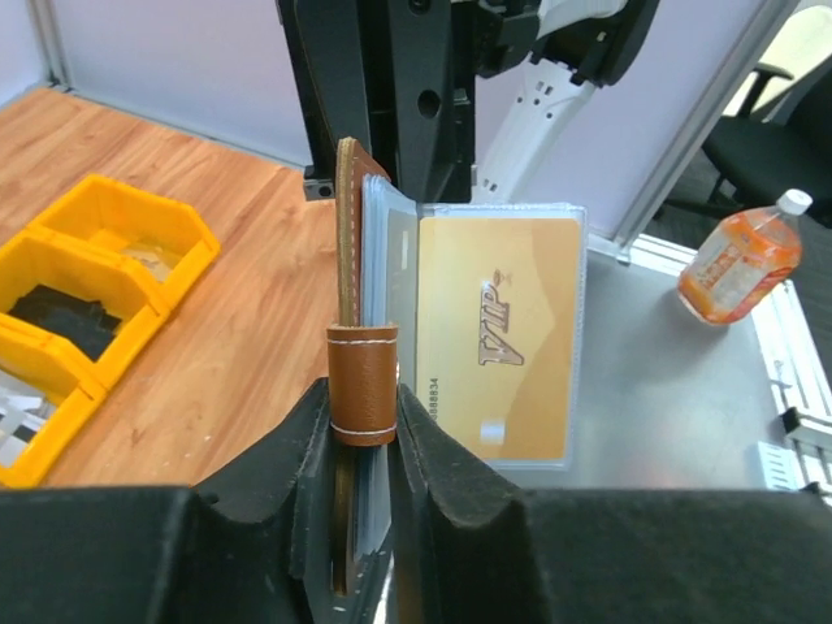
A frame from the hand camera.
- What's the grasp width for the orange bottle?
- 0.104 m
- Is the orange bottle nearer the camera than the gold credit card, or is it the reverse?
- The gold credit card
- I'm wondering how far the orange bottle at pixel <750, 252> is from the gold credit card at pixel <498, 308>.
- 0.709 m
